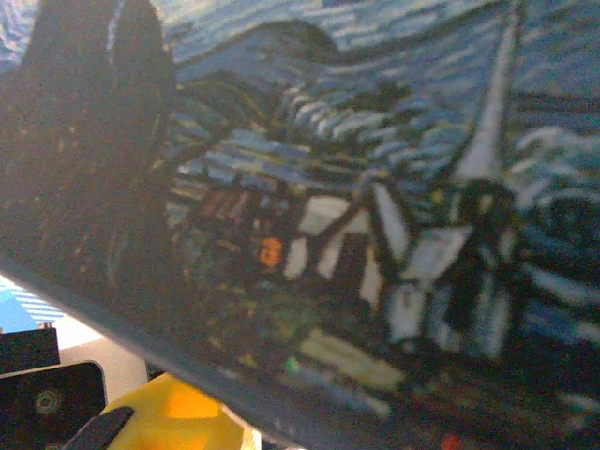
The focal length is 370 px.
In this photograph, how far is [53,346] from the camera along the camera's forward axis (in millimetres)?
140

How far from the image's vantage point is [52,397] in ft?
0.433

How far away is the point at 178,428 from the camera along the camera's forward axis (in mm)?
58

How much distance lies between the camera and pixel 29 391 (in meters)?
0.127

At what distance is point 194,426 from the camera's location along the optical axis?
5.9 centimetres

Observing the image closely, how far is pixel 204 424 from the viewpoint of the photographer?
2.34 inches

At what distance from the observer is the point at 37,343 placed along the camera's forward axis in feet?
0.443

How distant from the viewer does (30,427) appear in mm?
126
